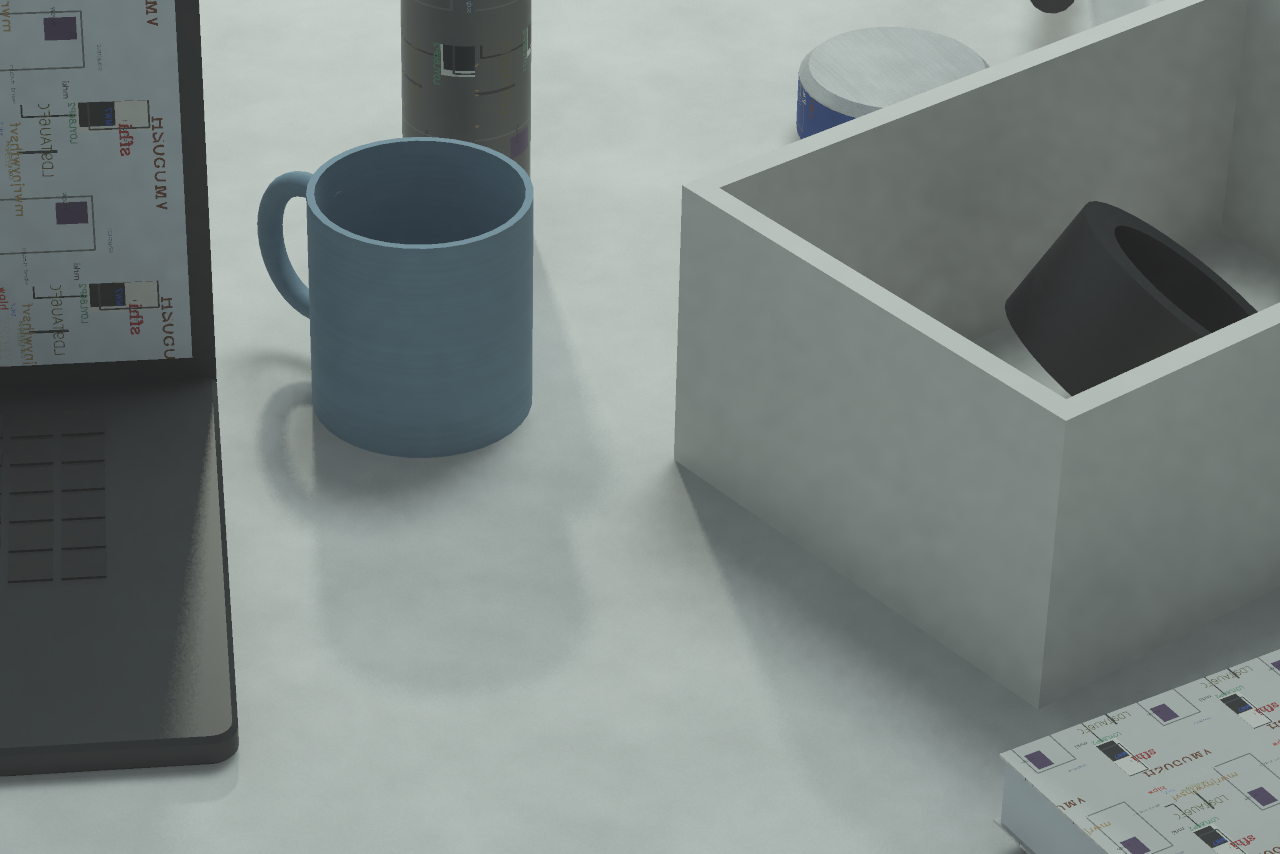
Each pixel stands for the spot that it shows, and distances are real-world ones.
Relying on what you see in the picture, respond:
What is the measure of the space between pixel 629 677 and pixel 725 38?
1.621 feet

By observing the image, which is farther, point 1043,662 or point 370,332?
point 370,332

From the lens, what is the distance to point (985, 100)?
1.50 m

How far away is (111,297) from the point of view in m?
1.49

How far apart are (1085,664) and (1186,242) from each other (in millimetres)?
312

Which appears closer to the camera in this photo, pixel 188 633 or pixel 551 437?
pixel 188 633

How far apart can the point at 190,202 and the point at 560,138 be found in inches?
10.41

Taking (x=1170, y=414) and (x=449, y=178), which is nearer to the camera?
(x=1170, y=414)

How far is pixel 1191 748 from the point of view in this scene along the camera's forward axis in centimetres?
127.5

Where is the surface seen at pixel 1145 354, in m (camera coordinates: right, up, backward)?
(0.184, 0.026, -1.413)

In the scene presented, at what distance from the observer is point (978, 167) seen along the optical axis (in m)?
1.51

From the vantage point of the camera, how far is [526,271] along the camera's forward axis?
1.47 meters

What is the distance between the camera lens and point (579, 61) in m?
1.76

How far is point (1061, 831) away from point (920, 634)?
0.15 metres

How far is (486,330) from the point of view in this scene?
146.1 centimetres

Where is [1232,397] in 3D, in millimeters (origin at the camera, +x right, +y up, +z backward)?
(206, 10, -1348)

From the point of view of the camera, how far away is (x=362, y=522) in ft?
4.74

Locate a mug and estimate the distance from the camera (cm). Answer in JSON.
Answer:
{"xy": [407, 308], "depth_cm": 144.6}
